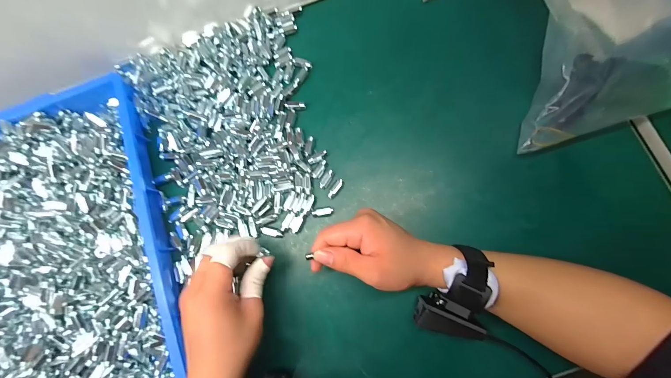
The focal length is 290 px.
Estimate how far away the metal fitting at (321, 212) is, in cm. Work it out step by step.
Opposite edges: (311, 213), (333, 210)
Actual size ≈ 2.9 cm
Size in the image = √((333 - 311)² + (213 - 210)²) = 22 px
Depth = focal length · actual size / size in the image = 290 · 2.9 / 22 = 38.2 cm
